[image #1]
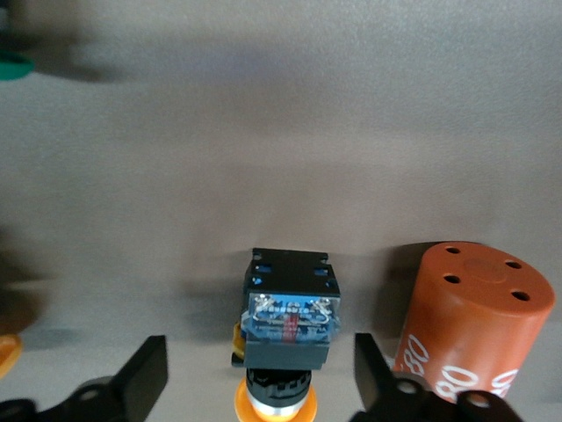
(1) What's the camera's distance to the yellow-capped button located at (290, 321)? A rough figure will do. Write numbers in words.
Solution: One hundred twenty-four millimetres.
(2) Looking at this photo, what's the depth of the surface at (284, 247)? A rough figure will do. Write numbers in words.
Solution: One hundred forty-two millimetres.
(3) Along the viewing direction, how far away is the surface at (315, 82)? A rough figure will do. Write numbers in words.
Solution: One hundred twelve millimetres.
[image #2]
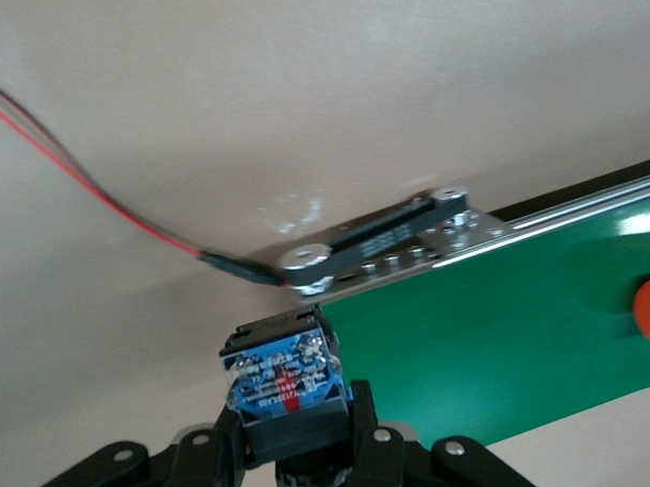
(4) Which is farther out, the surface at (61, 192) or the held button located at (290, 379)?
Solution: The surface at (61, 192).
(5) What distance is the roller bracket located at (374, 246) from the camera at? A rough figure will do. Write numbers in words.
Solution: Two hundred thirty-seven millimetres.
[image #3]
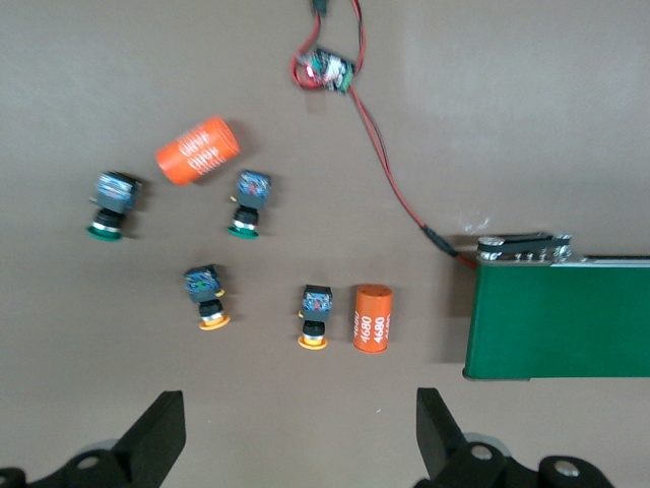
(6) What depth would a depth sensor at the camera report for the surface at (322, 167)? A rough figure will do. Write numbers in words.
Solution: Four hundred seventy-seven millimetres.
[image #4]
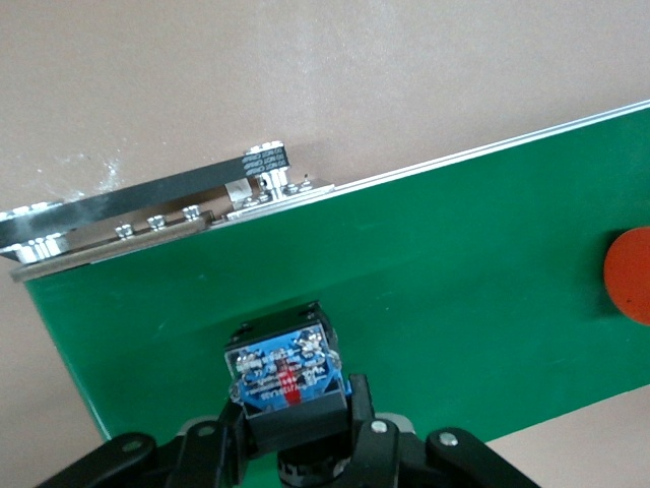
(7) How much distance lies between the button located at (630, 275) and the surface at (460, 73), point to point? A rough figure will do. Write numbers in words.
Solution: One hundred forty-one millimetres.
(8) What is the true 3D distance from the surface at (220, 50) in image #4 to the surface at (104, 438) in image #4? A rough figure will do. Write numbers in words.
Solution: Two hundred millimetres.
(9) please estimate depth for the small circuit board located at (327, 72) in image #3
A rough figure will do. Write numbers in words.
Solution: Four hundred thirty-five millimetres.
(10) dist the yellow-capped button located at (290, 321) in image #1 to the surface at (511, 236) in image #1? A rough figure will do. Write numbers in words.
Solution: One hundred three millimetres.
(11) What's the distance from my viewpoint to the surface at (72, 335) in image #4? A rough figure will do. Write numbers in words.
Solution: One hundred sixty-five millimetres.
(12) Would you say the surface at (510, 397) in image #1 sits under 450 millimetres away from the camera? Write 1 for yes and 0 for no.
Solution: 1
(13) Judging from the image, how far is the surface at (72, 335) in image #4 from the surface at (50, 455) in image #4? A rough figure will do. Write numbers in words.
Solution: One hundred thirty-nine millimetres.
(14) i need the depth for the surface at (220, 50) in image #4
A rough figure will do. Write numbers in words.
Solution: Two hundred eight millimetres.
